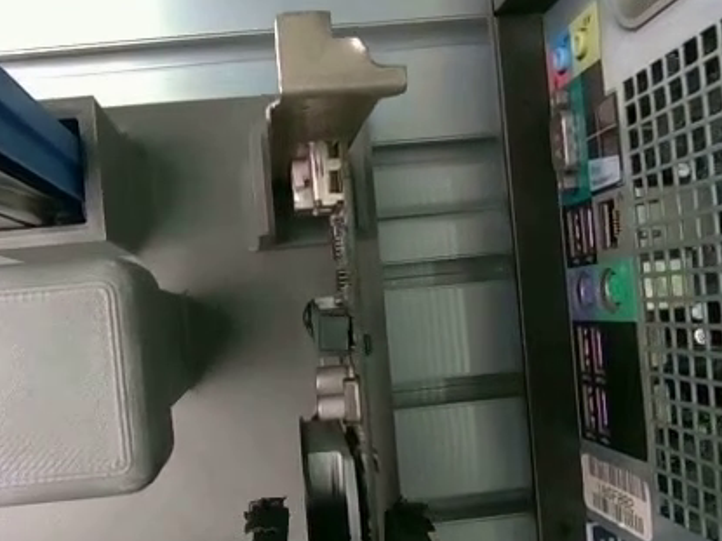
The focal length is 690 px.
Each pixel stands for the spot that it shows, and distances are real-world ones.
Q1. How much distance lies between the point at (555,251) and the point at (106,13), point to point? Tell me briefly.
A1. approx 0.163 m

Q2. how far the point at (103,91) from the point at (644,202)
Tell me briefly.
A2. roughly 0.166 m

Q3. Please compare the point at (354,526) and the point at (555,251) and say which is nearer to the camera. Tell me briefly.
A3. That's the point at (354,526).

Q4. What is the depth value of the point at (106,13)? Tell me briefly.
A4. The depth is 0.224 m.

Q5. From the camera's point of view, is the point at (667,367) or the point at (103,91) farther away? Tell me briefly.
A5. the point at (103,91)

